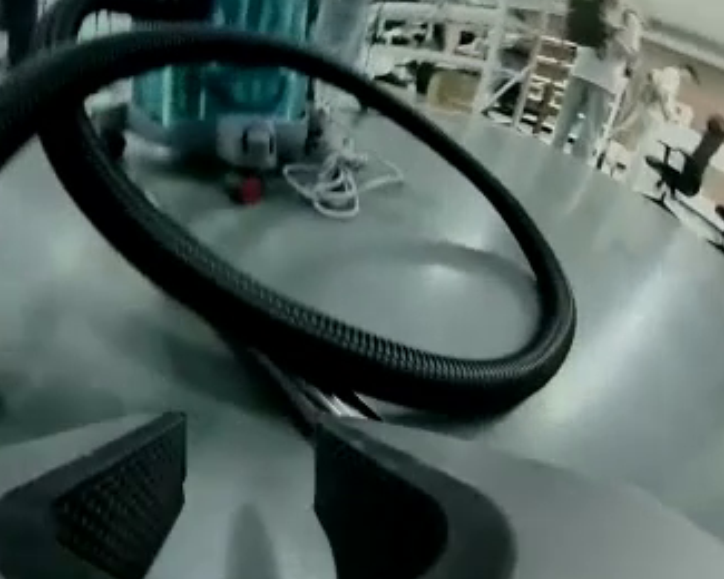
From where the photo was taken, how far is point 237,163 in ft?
1.289

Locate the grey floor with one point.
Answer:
(678,408)

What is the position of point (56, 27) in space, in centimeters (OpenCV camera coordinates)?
(-23.1, -21.7, 14.6)

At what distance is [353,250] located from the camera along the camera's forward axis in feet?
1.370

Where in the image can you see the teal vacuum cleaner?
(230, 67)

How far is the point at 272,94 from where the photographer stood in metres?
0.436

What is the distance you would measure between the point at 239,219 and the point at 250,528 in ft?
1.114

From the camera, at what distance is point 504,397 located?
0.936 feet

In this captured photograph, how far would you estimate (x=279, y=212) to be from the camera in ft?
1.430

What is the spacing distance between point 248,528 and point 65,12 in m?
0.421

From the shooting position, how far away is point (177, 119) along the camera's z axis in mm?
383

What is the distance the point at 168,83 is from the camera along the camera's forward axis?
0.355 meters

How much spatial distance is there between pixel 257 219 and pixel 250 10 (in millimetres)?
282

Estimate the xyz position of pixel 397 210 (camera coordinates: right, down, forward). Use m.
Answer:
(0.059, -0.123, 0.539)

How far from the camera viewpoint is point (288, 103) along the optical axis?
1.526 ft

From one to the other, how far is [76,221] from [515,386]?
0.483 m
